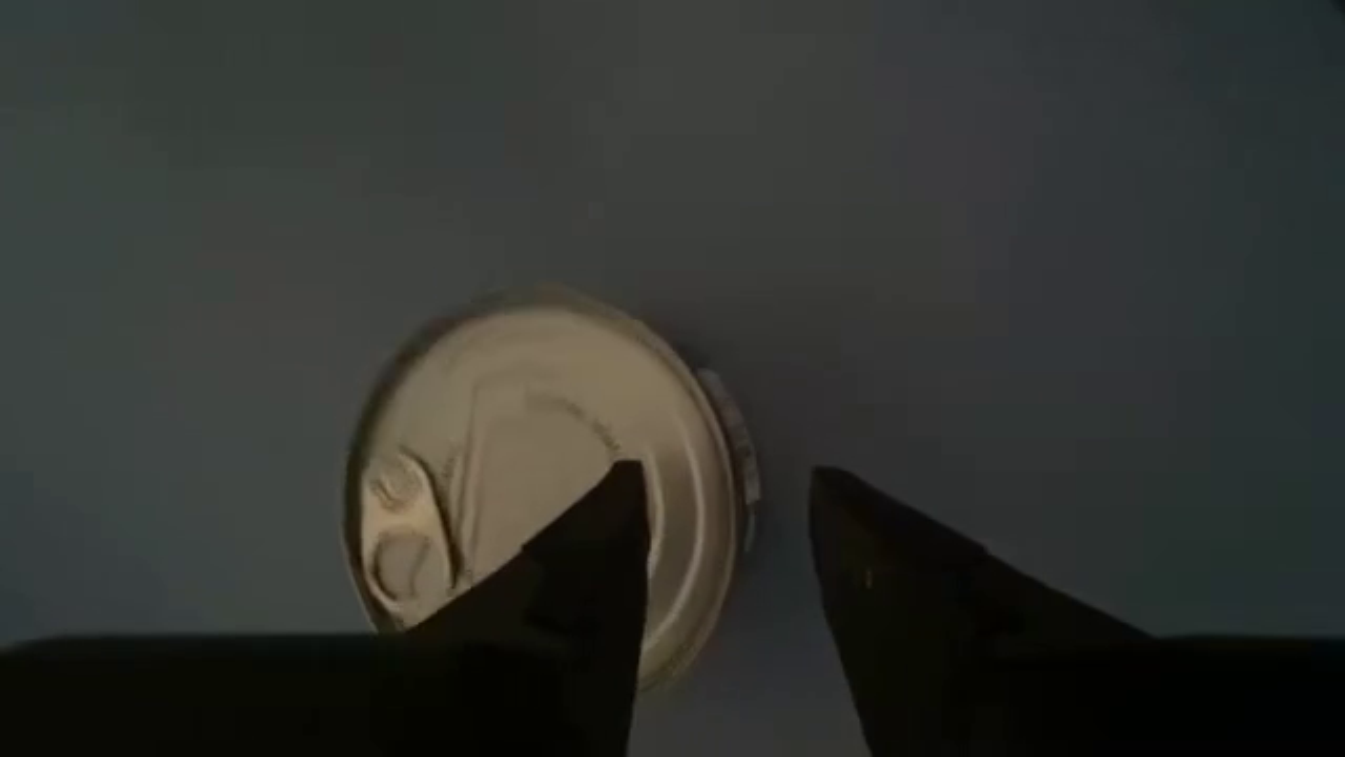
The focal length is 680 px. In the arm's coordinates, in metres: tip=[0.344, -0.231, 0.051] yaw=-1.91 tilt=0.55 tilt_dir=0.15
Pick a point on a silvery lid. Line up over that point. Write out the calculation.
Silvery lid: at (505, 455)
Spot straight below the gripper: (782, 494)
Offset right in the image ≈ -0.051 m
Offset up in the image ≈ 0.009 m
Image right, in the arm's axes = (cos(yaw), sin(yaw)) = (cos(-1.91), sin(-1.91)) = (-0.333, -0.943)
Image up, in the arm's axes = (-sin(yaw), cos(yaw)) = (0.943, -0.333)
Move = offset right · image right + offset up · image up = -0.051 · (-0.333, -0.943) + 0.009 · (0.943, -0.333) = (0.025, 0.045) m
New position = tip + move = (0.344, -0.231) + (0.025, 0.045) = (0.369, -0.186) m
Distance to move = √(0.025² + 0.045²) = 0.051 m
Lined up to begin with (within 0.02 m)? 0.051 ≥ 0.02, so no
